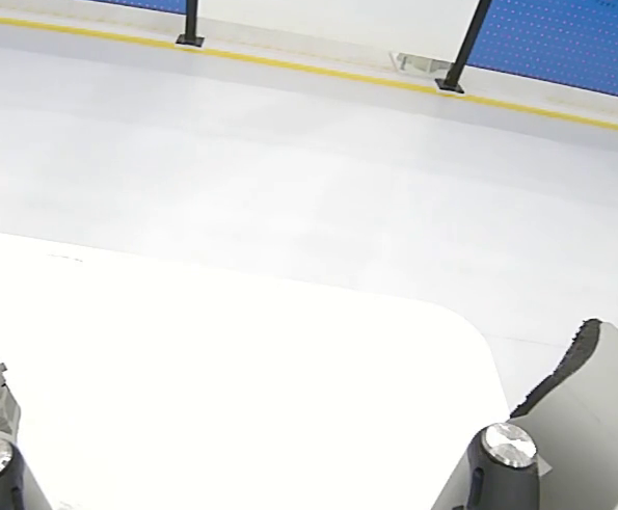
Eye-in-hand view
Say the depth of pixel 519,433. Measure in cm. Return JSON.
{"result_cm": 8.9}

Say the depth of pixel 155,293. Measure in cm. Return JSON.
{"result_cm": 39.6}

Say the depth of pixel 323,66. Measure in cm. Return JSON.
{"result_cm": 265.0}

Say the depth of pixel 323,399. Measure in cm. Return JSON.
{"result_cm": 35.1}

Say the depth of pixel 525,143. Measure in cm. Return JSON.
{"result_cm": 244.0}

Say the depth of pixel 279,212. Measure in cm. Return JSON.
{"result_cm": 165.5}

